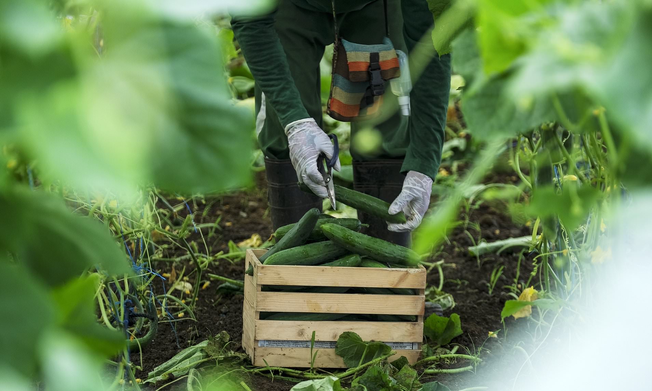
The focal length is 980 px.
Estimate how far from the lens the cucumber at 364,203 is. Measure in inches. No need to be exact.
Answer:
94 in or so.
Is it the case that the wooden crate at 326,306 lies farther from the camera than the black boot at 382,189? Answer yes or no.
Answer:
no
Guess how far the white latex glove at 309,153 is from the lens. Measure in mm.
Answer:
It's about 2285 mm away.
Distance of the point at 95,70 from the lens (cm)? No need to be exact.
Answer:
It's 104 cm away.
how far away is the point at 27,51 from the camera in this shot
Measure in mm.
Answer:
Maybe 1038 mm.
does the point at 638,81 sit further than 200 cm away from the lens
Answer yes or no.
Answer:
no
